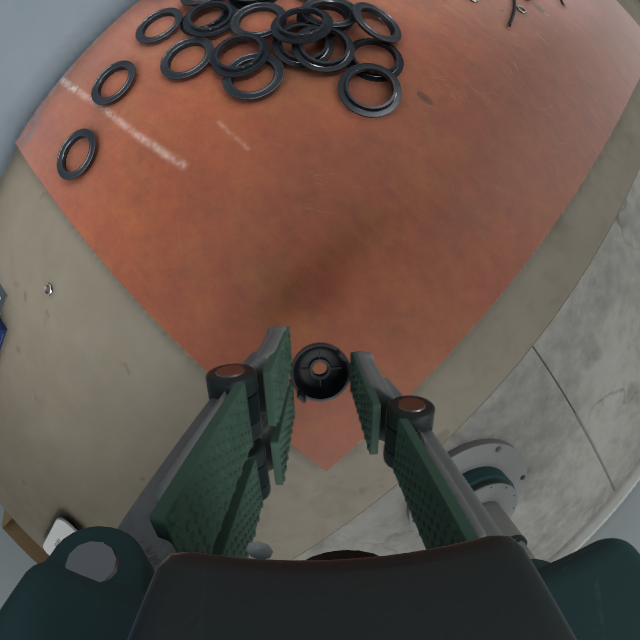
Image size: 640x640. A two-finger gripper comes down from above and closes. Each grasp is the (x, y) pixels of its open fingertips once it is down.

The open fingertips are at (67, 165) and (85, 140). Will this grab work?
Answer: No

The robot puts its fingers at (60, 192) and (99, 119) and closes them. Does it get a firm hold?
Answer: Yes

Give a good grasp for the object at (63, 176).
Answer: [[62, 188], [96, 121]]

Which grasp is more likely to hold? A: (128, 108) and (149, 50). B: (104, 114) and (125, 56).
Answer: B

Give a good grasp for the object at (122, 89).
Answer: [[90, 111], [141, 57]]

